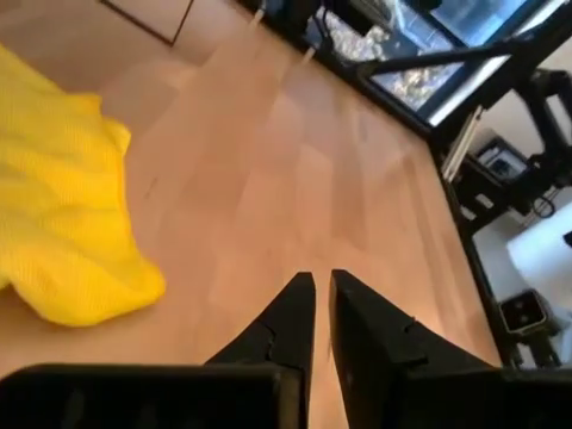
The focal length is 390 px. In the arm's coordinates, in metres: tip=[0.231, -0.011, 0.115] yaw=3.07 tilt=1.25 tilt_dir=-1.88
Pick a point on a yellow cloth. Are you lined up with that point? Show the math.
Yellow cloth: at (10, 215)
Spot straight below the gripper: (141, 427)
Offset right in the image: about -0.093 m
Offset up in the image: about 0.064 m
Image right, in the arm's axes = (cos(yaw), sin(yaw)) = (cos(3.07), sin(3.07)) = (-0.997, 0.072)
Image up, in the arm's axes = (-sin(yaw), cos(yaw)) = (-0.072, -0.997)
Move = offset right * image right + offset up * image up = -0.093 * (-0.997, 0.072) + 0.064 * (-0.072, -0.997) = (0.088, -0.071) m
Target = tip + move = (0.231, -0.011) + (0.088, -0.071) = (0.319, -0.082) m
Distance to move = sqrt(0.088^2 + (-0.071)^2) = 0.113 m
Lined up (within 0.02 m)? 0.113 >= 0.02, so no
